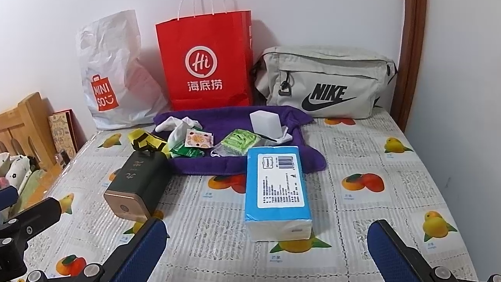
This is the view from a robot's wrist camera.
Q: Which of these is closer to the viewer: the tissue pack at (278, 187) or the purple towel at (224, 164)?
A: The tissue pack.
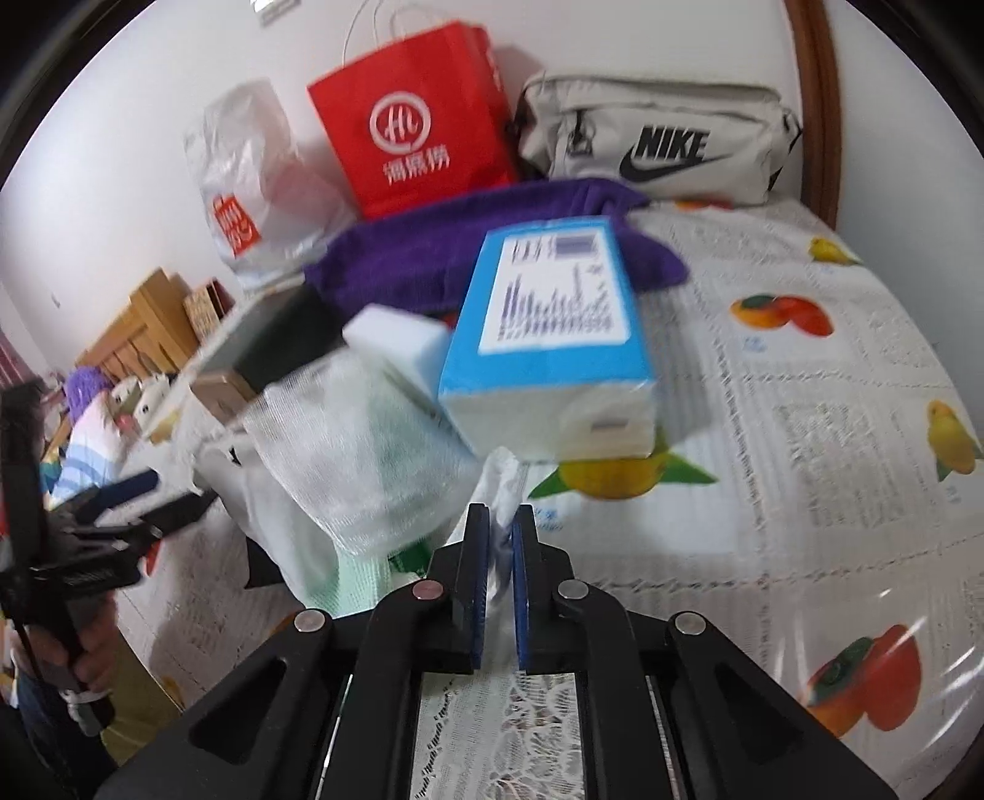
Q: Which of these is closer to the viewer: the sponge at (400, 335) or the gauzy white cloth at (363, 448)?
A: The gauzy white cloth.
